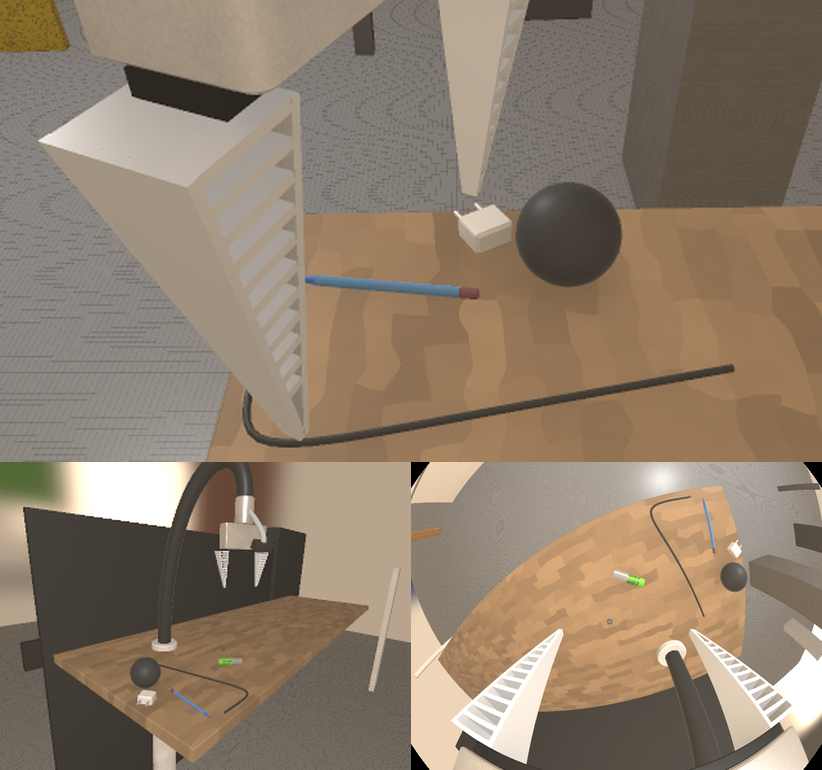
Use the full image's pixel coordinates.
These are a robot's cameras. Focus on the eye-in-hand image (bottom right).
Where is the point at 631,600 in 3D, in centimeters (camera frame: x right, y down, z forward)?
(3.6, -3.6, 35.6)

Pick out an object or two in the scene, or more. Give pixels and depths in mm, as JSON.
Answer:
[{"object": "pen", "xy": [709, 527], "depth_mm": 262}, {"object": "charger", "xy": [734, 549], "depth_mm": 268}, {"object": "battery", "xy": [628, 578], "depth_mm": 311}, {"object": "ball", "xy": [733, 577], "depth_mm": 258}]

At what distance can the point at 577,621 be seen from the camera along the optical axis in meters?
0.381

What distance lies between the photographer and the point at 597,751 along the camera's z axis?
42.5 centimetres

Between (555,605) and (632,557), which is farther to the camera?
(555,605)

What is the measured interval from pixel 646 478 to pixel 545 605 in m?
1.227

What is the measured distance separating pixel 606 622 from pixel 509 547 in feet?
4.419

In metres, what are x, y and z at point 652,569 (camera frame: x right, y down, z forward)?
(0.080, -0.106, 0.321)

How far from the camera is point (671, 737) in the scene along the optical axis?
379 mm

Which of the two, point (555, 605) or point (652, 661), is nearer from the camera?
point (555, 605)

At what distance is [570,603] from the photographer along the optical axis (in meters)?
0.359

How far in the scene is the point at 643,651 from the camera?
1.394ft

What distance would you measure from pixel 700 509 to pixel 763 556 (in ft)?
5.454

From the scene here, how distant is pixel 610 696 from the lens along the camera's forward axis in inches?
20.85

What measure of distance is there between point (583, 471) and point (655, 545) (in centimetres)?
116.5

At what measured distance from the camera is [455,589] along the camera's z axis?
3.912 feet

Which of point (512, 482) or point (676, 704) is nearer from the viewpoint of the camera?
point (676, 704)

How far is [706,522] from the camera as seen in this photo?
263 millimetres
